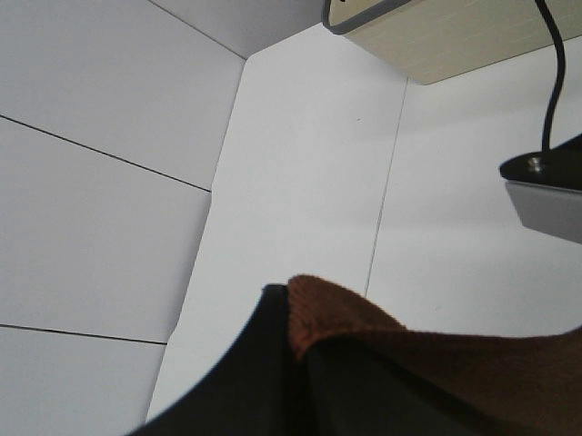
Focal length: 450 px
does the point at (319, 300) sit further than 5 cm away from the lens
Write 1 for yes and 0 for no. -> 1
Quick one: depth of the point at (526, 238)? -> 55.7 cm
Tell me if the point at (289, 222) is farther away than the point at (447, 184). Write 1 for yes and 0 for no. -> 1
Depth of the point at (270, 78) from the viewer? -> 115.8 cm
What's the depth of the point at (204, 358) in this frame? -> 100.5 cm
